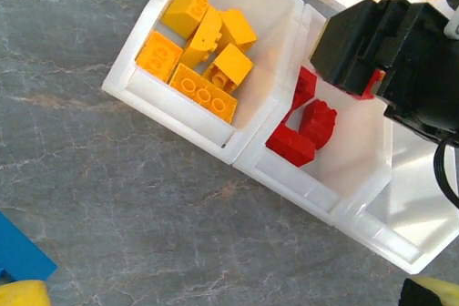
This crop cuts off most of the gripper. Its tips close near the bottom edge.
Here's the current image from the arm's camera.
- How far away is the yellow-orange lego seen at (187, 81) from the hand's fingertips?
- I'd put it at 24.6 cm.
